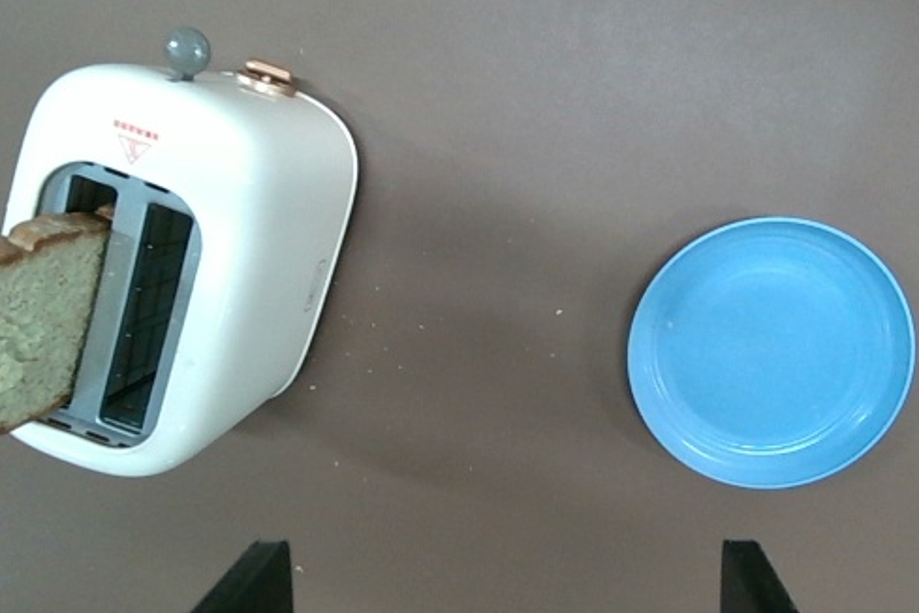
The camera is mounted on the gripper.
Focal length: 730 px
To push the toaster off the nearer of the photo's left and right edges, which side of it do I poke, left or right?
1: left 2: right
2: right
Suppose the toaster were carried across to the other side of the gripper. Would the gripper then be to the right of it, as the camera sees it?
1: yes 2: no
2: no
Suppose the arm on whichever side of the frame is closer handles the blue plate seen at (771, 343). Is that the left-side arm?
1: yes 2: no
2: no
